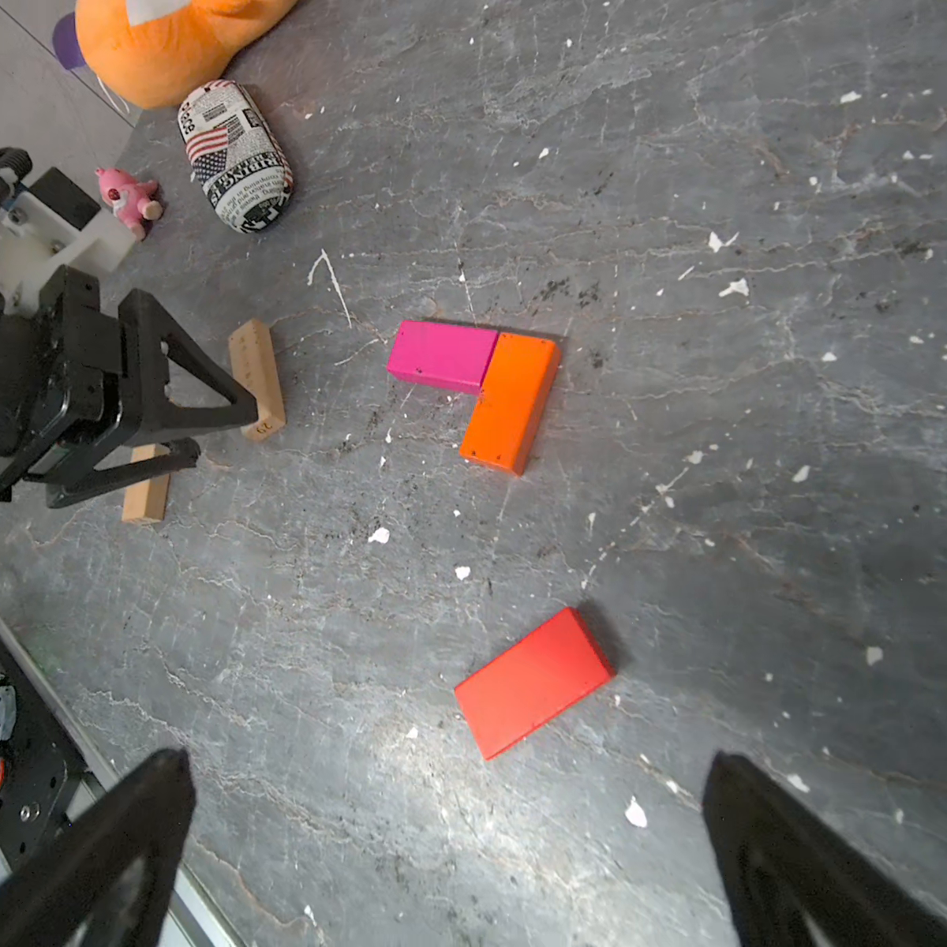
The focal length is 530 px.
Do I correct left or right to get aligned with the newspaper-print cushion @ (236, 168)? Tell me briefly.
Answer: Confirmed: left.
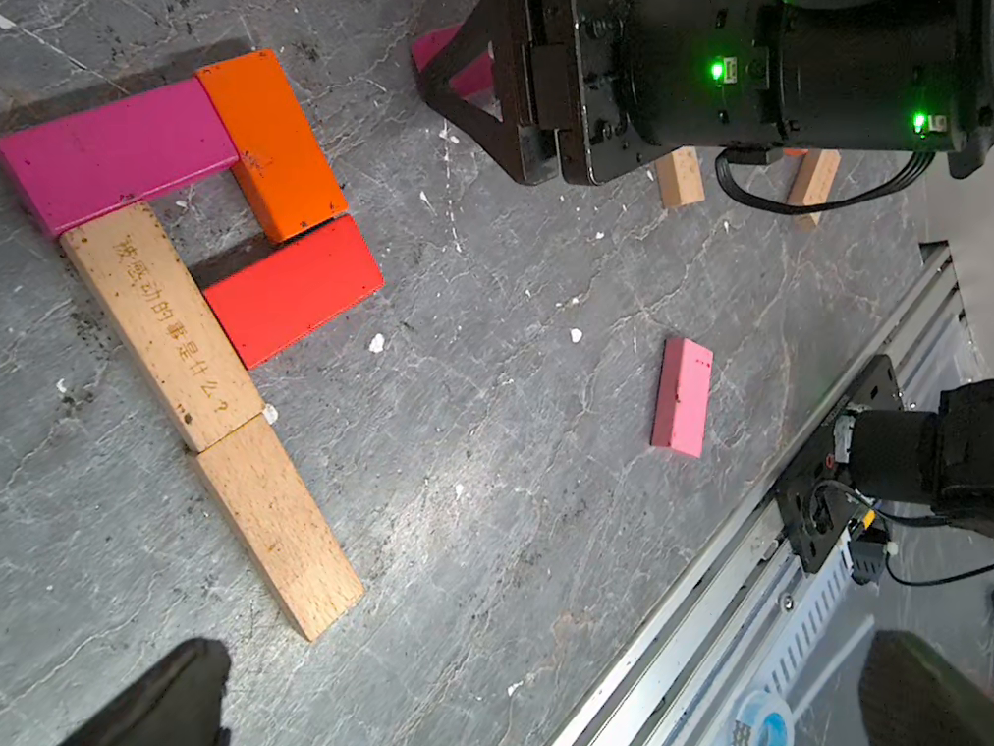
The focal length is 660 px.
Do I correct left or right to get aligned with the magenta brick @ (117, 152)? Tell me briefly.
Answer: Confirmed: left.
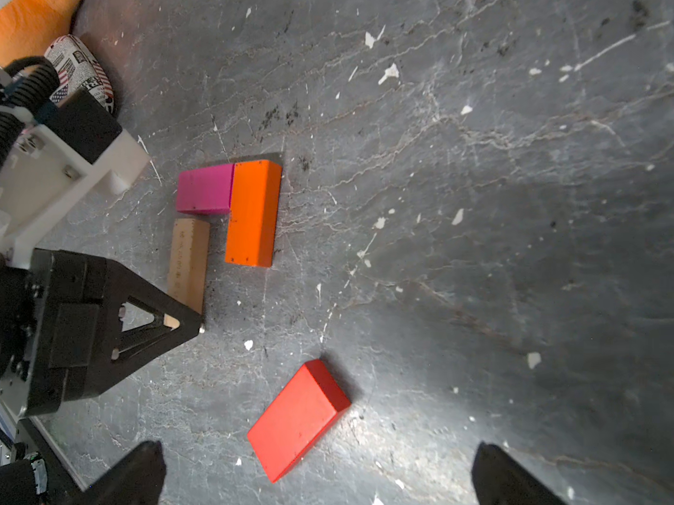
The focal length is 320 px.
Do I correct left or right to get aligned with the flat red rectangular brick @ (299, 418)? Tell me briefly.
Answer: Confirmed: left.
